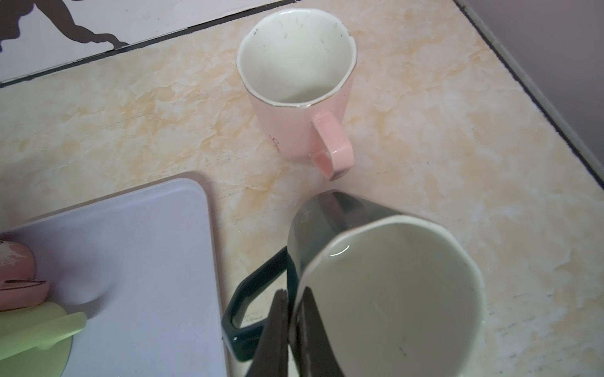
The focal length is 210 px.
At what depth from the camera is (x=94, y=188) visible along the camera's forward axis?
254 millimetres

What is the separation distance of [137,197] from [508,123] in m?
0.43

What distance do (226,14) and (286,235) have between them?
35.7 cm

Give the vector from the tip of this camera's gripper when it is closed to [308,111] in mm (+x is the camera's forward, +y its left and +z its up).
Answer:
(54, -9, 97)

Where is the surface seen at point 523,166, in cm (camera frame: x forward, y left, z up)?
(22.2, -24.1, 1.4)

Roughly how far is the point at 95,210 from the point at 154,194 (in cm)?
6.7

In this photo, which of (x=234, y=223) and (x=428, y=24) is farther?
(x=428, y=24)

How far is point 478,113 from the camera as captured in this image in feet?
0.81

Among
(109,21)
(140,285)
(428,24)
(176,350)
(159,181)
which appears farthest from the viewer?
(109,21)

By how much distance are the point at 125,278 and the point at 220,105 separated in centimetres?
21.1

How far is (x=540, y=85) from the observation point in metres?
0.29

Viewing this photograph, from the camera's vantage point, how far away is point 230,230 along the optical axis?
22.4 cm

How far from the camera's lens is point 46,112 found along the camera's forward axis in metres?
0.30

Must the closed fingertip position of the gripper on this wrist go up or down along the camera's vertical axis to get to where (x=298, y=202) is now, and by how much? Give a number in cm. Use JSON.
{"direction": "up", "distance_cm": 2.9}

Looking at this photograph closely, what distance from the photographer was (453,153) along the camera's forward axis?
23.3 centimetres

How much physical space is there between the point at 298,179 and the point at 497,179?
0.21m

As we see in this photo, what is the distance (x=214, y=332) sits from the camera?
0.19m

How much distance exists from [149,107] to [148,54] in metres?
0.10

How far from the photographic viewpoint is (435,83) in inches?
10.39

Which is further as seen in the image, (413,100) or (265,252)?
(413,100)

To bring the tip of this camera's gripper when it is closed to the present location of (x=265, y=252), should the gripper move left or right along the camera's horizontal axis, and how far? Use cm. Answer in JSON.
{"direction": "left", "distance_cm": 3.0}

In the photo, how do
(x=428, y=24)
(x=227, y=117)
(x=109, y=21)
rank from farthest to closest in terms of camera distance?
(x=109, y=21), (x=428, y=24), (x=227, y=117)

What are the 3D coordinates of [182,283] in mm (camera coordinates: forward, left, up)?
(208, 109, -94)

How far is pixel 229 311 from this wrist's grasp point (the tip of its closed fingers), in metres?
0.04

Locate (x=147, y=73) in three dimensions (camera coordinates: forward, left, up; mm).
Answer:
(312, 217, 148)

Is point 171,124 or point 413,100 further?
point 171,124

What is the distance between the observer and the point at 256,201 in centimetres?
23.3
